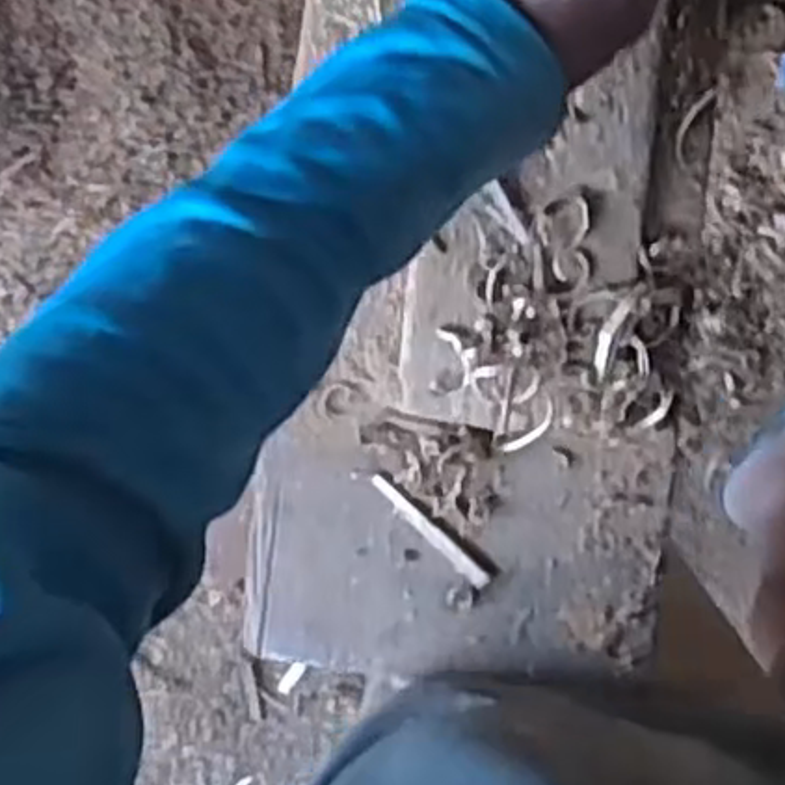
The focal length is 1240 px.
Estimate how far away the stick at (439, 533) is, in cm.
60.1
